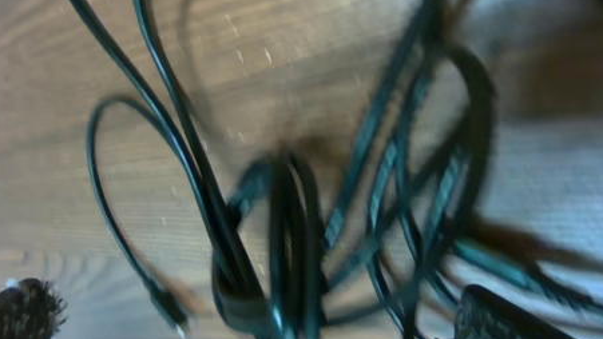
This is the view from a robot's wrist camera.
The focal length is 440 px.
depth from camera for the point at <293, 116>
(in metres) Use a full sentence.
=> The z-distance from the camera to the point at <293, 116> is 0.17 m.
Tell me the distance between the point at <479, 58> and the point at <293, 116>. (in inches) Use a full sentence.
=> From the point at <479, 58> to the point at <293, 116> it is 3 in.
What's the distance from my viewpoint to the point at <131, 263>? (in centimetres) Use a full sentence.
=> The point at <131, 263> is at a depth of 26 cm.
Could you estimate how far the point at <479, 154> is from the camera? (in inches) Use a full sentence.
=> The point at <479, 154> has a depth from the camera of 5 in.
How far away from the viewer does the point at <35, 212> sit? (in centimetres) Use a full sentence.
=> The depth of the point at <35, 212> is 31 cm.
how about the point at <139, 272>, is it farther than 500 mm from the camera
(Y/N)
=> N
